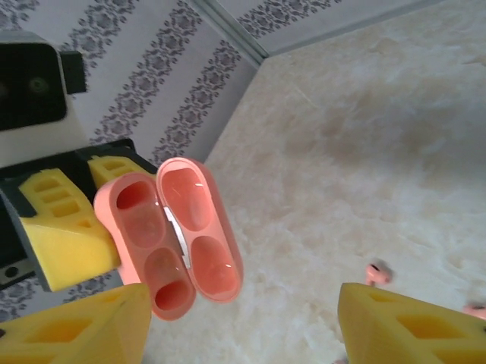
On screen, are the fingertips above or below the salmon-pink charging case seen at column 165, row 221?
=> Below
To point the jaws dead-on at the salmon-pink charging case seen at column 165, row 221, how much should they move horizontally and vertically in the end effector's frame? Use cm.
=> Left by 3.1 centimeters, up by 0.8 centimeters
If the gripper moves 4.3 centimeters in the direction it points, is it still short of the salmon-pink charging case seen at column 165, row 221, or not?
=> No
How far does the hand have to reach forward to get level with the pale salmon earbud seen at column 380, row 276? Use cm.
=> About 14.1 centimeters
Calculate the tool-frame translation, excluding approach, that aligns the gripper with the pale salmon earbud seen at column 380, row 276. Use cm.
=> Right by 12.7 centimeters, down by 12.2 centimeters
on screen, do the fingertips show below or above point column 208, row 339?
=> Above
